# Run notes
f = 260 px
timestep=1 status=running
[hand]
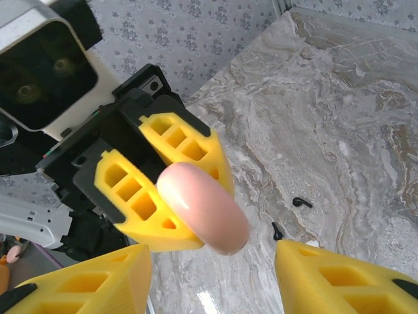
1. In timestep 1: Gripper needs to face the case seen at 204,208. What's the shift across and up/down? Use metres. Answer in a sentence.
To line the gripper up with the case seen at 204,208, it should move 0.003 meters left and 0.013 meters up.
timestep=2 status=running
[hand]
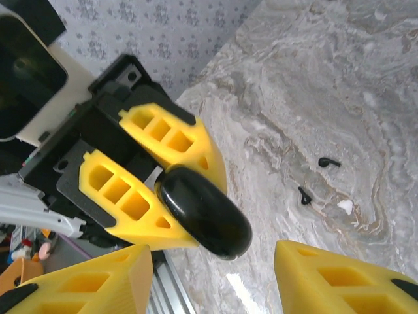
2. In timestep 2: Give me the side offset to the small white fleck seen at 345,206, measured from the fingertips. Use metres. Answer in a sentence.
With respect to the gripper tips, the lateral displacement of the small white fleck seen at 345,206 is 0.189 meters right.
